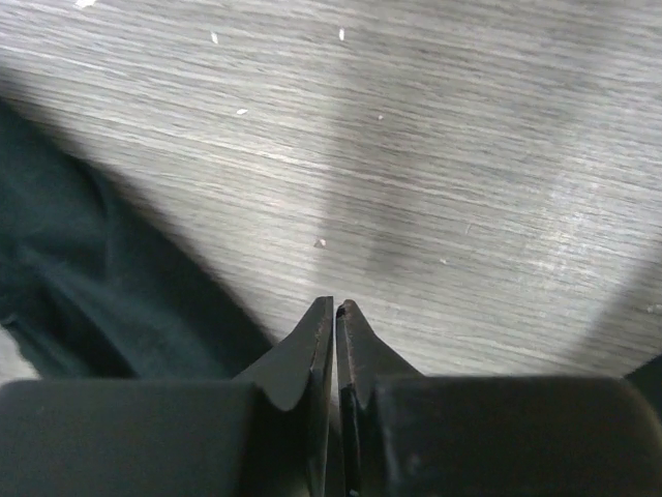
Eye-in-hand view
Could you figure out which of the point at (159, 65) and the point at (452, 28) is farther away?
the point at (159, 65)
Checking: how far is the point at (653, 362) from my camera right now (cm)? No need to be exact. Spell it out.
fifteen centimetres
is the point at (325, 133) nearer to camera compared to the point at (265, 266)
True or false?
true
Any idea how far the point at (452, 28) is from the point at (286, 213) (cm)? No need to be exact. Spell it out.
eight centimetres
Pick the nearer of the point at (491, 117) and the point at (286, 213).
the point at (491, 117)
What is the direct line distance between the point at (325, 133) and the point at (491, 117) (cm)? No need to be exact. Spell it out.
five centimetres
